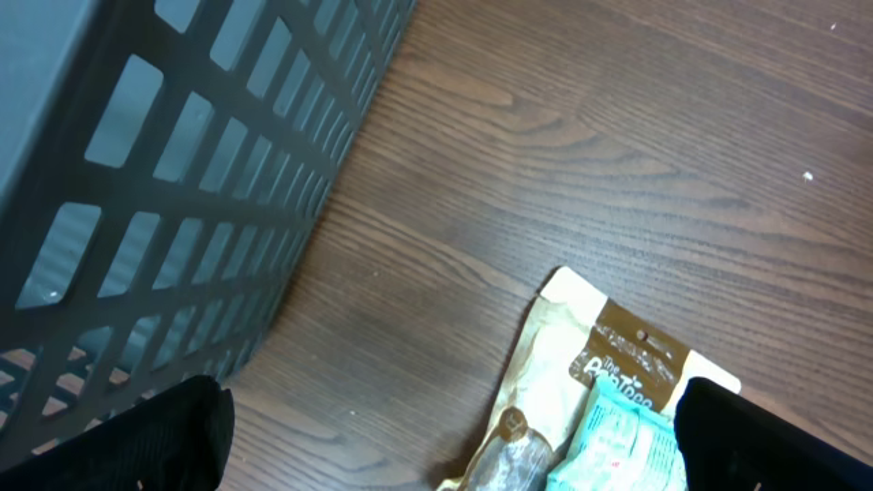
The gap between the jaw tips and the grey basket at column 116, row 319 is about 11.5 centimeters.
